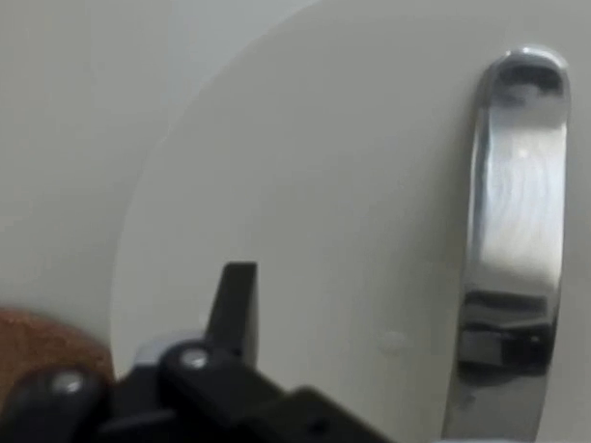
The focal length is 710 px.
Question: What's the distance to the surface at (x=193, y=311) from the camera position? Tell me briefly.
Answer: Along the camera's viewing axis, the surface at (x=193, y=311) is 18.5 cm out.

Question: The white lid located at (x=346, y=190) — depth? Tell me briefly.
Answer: The white lid located at (x=346, y=190) is at a depth of 17.4 cm.

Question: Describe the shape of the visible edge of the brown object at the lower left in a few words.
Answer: Curved, like part of a circle

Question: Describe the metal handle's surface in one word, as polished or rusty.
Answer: Polished

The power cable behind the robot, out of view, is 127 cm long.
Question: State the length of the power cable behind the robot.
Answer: 127 cm

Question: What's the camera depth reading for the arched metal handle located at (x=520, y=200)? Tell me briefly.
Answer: The arched metal handle located at (x=520, y=200) appears at a camera distance of 14.8 cm.

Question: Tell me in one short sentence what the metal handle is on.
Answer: The metal handle is on the large white disc.

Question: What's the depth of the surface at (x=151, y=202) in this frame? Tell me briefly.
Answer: Along the camera's viewing axis, the surface at (x=151, y=202) is 18.1 cm out.

